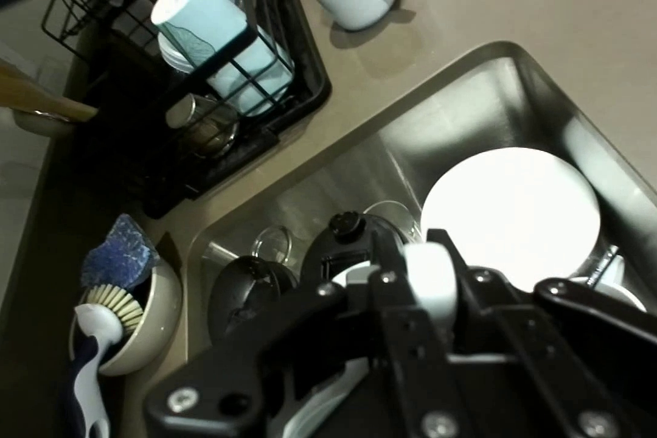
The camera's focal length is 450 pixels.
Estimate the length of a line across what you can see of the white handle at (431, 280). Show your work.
Real span ≈ 2.9 cm
Edge pixels: (425, 242), (440, 328)
Span in pixels = √((440 − 425)² + (328 − 242)²) = 87 px
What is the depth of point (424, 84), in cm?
41.7
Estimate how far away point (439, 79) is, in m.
0.42
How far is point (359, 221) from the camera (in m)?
0.35
